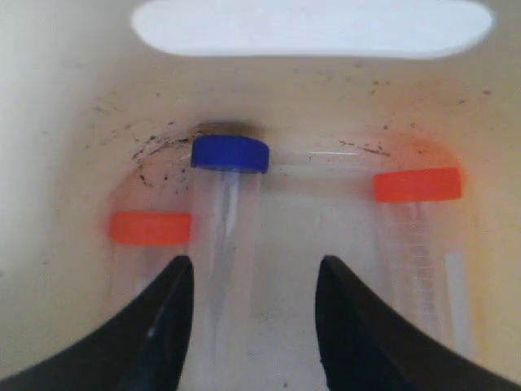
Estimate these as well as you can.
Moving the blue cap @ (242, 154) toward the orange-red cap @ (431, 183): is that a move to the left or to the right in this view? right
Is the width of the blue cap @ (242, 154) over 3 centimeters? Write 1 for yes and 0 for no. 0
